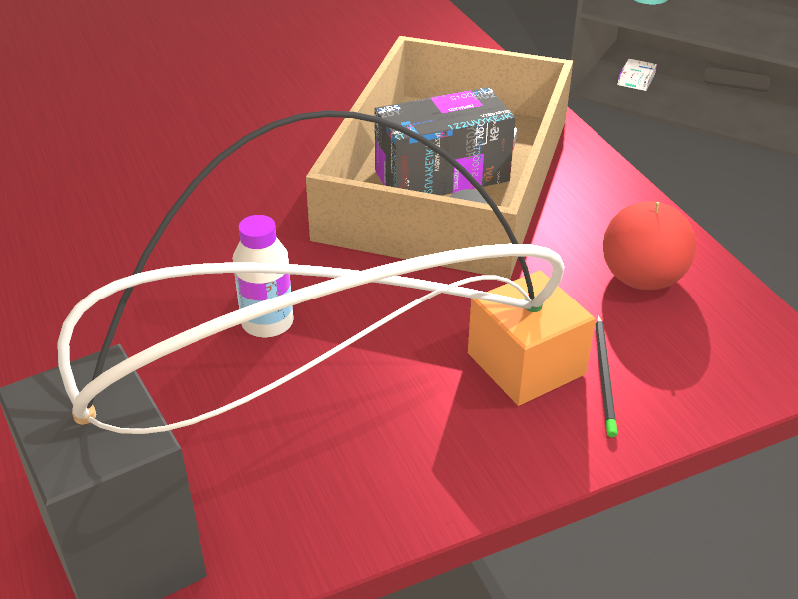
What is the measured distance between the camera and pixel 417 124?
101.0 centimetres

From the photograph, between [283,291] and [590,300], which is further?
[590,300]

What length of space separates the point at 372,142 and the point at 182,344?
568mm

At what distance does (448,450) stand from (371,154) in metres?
0.42

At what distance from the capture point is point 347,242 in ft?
3.24

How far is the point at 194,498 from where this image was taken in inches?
29.97

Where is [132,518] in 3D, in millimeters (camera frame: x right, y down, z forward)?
(-166, 136, 633)

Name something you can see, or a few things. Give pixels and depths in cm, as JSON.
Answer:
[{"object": "bottle", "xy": [262, 285], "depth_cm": 85.5}]

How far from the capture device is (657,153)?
2.23m

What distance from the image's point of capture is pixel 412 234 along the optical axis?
37.67 inches

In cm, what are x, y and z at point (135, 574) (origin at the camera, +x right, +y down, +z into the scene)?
(-17.2, 18.0, 66.5)

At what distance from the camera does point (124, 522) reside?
24.83 inches

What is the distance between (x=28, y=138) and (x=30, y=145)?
0.02 metres

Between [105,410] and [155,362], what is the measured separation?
0.23 metres

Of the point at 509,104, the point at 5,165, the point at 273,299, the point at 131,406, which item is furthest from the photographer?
the point at 509,104

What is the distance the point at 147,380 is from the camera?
854 millimetres

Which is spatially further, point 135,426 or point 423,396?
point 423,396

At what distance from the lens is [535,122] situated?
1163 mm
